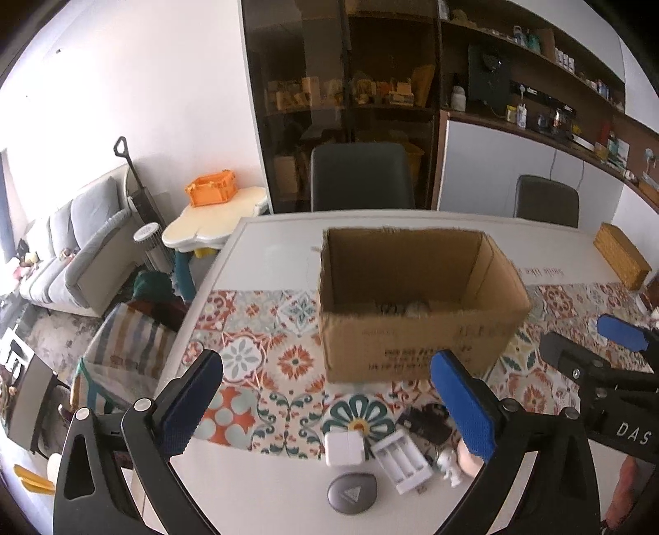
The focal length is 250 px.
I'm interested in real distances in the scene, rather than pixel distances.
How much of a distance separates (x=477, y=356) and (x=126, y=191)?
213.4 centimetres

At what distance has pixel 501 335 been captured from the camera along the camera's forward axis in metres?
0.23

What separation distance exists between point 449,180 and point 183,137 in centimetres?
163.4

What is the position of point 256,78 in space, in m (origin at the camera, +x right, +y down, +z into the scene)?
(-0.321, -0.916, 0.847)

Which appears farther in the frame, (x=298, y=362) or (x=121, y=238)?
(x=121, y=238)

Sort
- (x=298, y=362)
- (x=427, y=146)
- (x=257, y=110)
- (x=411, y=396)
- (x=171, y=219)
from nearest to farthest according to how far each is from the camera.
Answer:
(x=411, y=396), (x=298, y=362), (x=257, y=110), (x=427, y=146), (x=171, y=219)

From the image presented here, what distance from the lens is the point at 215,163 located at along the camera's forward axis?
1.44m

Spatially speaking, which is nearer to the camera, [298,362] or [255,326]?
[298,362]

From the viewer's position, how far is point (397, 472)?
0.23 meters

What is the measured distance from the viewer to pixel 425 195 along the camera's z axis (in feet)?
4.07

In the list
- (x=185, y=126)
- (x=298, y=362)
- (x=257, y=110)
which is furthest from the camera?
(x=185, y=126)

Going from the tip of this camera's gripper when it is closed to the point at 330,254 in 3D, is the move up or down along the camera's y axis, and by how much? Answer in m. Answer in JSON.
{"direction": "up", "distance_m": 0.071}

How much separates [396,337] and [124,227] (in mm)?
2001

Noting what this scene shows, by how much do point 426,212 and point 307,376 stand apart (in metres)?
0.55

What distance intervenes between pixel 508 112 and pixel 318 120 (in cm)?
111.0

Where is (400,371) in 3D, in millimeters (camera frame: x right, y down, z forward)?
(91, 114, 293)

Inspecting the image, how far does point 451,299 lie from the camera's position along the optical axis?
402 mm

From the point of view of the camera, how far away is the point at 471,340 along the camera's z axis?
0.24m

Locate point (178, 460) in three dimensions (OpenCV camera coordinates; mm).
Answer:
(-207, 253, 240)

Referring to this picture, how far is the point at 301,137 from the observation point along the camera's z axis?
1126 mm

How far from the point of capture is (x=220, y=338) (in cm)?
40.1

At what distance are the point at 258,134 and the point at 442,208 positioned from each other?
944 millimetres

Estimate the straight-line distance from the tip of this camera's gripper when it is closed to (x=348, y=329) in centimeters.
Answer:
10.4

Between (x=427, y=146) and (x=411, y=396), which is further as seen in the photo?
(x=427, y=146)

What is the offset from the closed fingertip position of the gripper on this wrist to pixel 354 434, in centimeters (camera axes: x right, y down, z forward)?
(3.1, 14.2, 11.9)

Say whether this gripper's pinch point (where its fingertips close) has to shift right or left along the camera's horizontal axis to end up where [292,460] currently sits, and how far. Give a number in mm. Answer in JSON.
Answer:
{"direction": "left", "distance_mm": 42}

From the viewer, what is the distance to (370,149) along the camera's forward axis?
861mm
